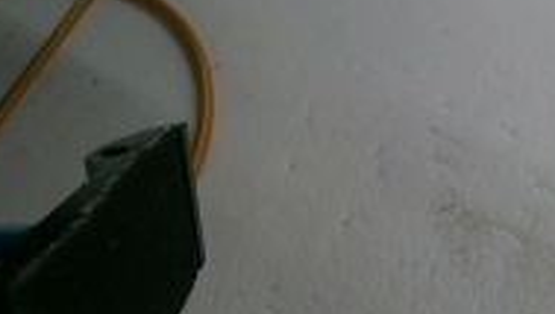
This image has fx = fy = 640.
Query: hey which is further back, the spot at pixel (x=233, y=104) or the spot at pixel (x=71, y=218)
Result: The spot at pixel (x=233, y=104).
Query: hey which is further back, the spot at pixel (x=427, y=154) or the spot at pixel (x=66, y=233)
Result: The spot at pixel (x=427, y=154).
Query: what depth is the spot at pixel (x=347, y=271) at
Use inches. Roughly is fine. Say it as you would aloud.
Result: Eight inches.
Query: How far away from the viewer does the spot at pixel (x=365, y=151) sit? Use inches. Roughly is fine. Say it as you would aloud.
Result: Eight inches.
